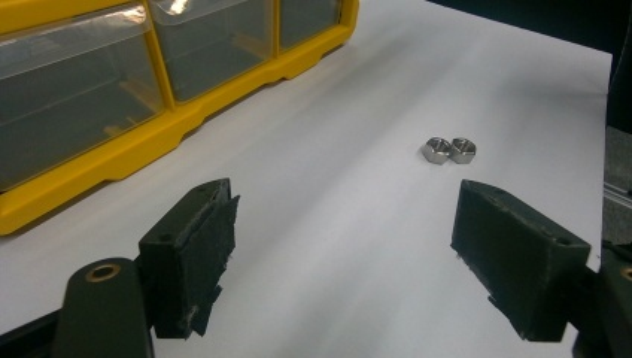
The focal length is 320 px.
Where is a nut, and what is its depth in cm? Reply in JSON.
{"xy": [435, 151], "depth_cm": 27.3}
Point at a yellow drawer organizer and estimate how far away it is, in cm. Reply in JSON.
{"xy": [121, 70], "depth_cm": 20.7}
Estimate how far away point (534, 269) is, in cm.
7.0
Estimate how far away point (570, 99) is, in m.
0.371
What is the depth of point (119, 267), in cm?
6.4
